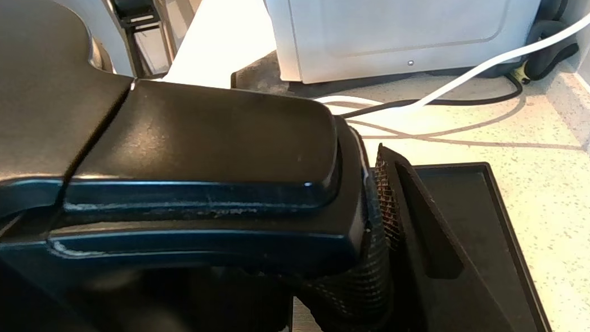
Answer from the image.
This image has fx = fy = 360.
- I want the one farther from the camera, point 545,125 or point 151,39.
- Point 151,39.
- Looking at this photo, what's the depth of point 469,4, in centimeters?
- Roughly 46.1 cm.
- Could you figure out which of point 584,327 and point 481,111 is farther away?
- Point 481,111.
